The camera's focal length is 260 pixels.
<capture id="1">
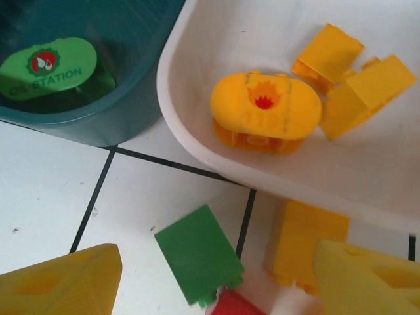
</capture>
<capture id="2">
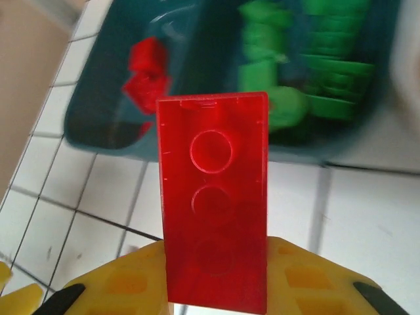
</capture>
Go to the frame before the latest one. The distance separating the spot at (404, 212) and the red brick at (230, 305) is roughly 0.124 m.
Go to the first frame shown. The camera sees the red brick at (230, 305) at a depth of 0.122 m.
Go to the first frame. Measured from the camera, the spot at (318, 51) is 0.175 m away.
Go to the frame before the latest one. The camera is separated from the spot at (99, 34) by 0.206 m.
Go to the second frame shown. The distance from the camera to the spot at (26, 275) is 0.356 m.
